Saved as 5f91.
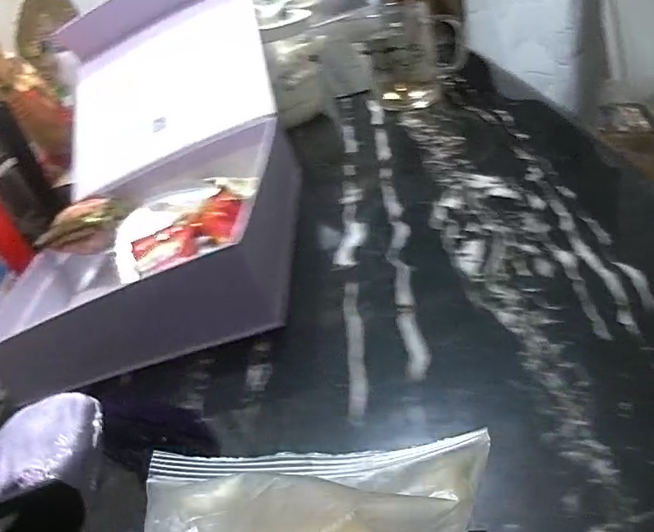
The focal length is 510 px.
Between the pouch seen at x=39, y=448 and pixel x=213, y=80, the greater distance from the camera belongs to pixel x=213, y=80.
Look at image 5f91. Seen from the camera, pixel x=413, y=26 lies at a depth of 46 cm.
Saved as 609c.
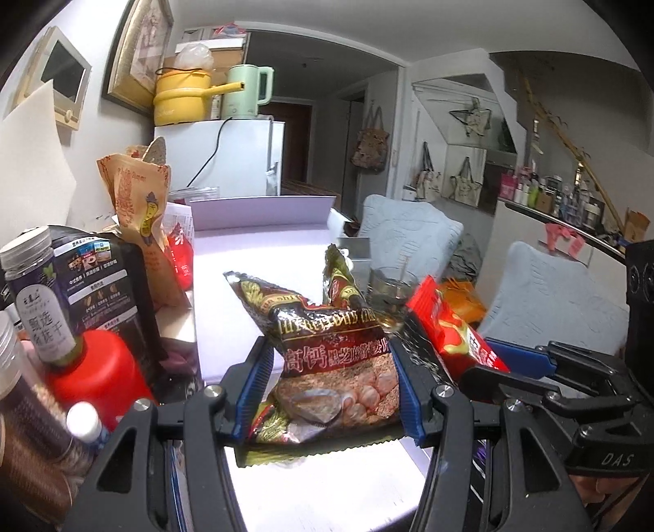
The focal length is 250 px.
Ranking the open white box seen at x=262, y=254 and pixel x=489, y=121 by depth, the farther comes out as pixel x=489, y=121.
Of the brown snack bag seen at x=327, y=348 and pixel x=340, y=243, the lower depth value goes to the brown snack bag seen at x=327, y=348.
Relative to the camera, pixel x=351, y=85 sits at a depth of 226 cm.
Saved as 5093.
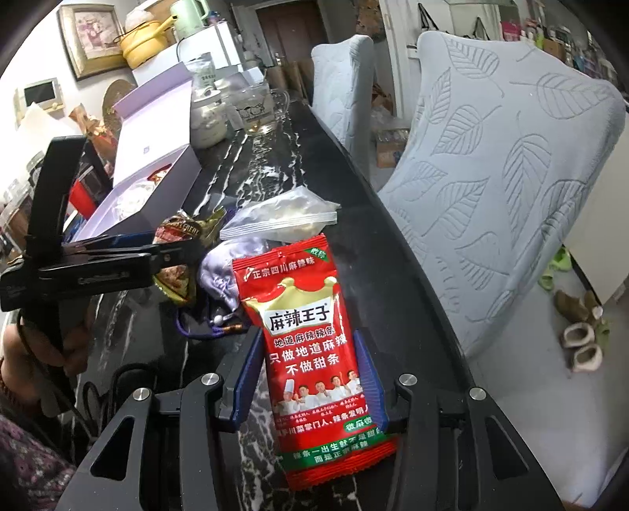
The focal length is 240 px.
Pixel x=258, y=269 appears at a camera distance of 14 cm.
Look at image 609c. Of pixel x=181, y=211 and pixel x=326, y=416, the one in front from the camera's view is pixel x=326, y=416.
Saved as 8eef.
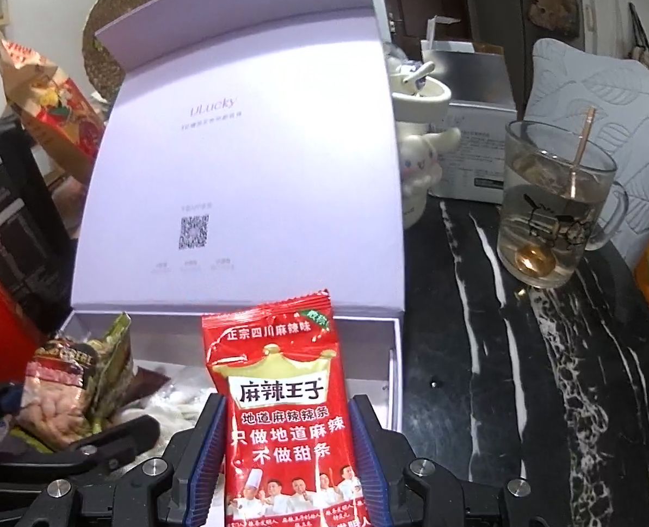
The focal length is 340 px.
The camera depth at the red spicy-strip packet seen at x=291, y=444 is 10 cm.
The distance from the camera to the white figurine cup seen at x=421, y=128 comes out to 22 cm.
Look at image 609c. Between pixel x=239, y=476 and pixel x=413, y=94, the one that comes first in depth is pixel x=239, y=476.
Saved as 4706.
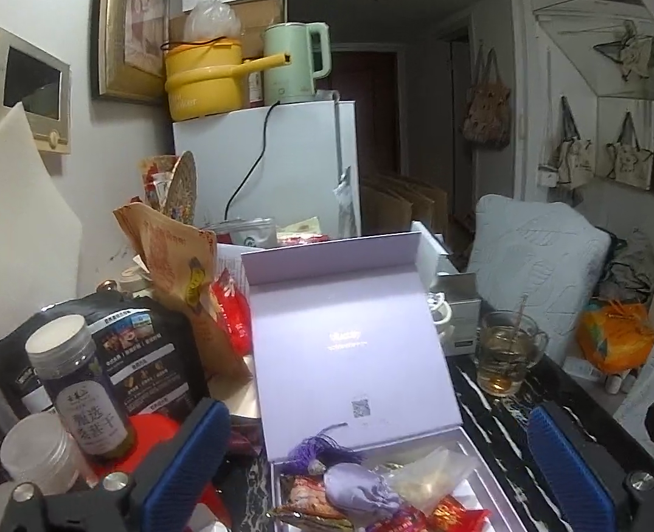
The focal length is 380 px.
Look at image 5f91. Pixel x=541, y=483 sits 16 cm from the camera.
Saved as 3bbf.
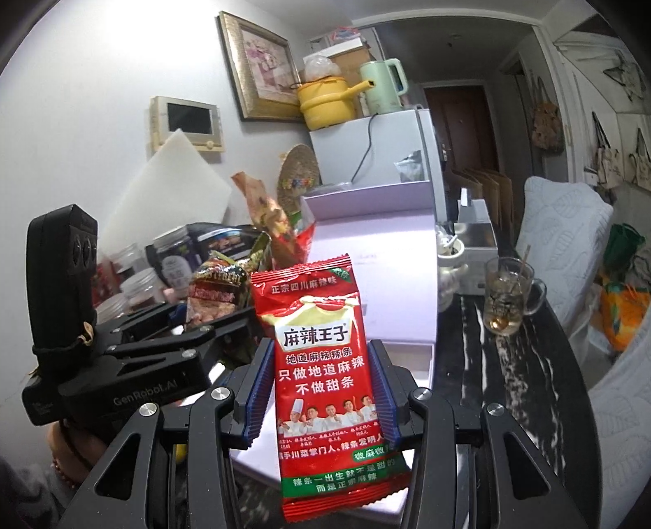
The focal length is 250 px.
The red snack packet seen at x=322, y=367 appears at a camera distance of 11 cm.
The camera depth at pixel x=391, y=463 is 8 cm.
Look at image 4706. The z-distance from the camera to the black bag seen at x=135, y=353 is 34 cm.
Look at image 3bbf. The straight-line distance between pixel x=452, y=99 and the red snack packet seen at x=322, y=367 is 398 cm.
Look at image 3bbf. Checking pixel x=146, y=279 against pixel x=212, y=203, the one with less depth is pixel x=146, y=279.
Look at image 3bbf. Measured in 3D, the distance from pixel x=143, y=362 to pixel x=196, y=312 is 6 cm.
